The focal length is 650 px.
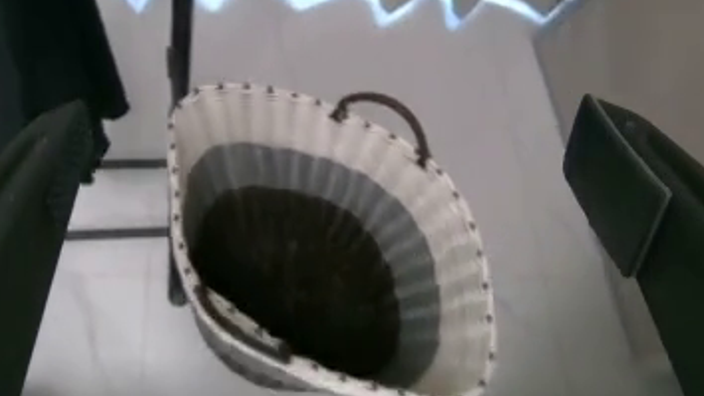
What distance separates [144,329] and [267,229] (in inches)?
11.22

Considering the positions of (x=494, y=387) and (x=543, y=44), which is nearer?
(x=494, y=387)

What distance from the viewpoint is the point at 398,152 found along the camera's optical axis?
90.6 cm

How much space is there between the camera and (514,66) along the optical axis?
161.5 centimetres

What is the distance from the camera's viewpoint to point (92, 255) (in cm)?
116.5

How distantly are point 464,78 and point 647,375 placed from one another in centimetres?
73.7

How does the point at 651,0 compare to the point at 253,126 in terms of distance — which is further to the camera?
the point at 651,0

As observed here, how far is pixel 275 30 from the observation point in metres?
1.447

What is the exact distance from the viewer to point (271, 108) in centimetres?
90.4

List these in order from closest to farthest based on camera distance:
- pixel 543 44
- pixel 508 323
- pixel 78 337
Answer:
pixel 78 337 → pixel 508 323 → pixel 543 44

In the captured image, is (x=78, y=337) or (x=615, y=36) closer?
(x=78, y=337)

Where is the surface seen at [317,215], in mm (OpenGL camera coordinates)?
(-67, -30, -1170)

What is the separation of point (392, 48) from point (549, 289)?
25.12 inches

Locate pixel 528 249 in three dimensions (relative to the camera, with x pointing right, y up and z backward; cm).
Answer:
(36.9, -10.5, -143.5)

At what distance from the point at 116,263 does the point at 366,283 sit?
18.26 inches

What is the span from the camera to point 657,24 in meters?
1.357

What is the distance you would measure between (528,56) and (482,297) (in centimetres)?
95.6

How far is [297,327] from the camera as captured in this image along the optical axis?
1.206m

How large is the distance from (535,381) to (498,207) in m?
0.359

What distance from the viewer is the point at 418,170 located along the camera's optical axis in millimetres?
907

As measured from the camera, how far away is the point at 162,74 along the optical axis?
132.2 centimetres

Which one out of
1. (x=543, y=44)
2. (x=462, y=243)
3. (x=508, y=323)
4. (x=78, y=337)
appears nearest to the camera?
(x=462, y=243)

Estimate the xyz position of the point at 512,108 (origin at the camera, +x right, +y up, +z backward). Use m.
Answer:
(0.375, 0.218, -1.566)
